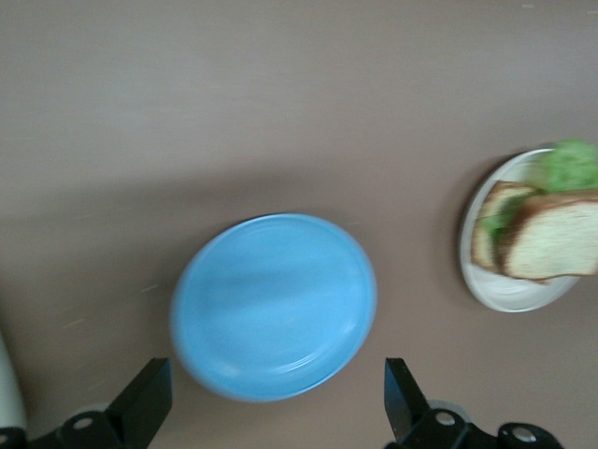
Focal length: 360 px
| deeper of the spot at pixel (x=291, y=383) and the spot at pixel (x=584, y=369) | the spot at pixel (x=584, y=369) |
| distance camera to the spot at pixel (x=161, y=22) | 298 millimeters |
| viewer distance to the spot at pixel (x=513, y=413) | 526 millimeters |
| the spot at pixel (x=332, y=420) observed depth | 441 millimeters |
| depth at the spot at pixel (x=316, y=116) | 351 millimeters |
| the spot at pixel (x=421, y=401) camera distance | 116 millimeters |
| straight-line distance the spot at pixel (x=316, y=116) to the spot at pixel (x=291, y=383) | 282 millimeters |
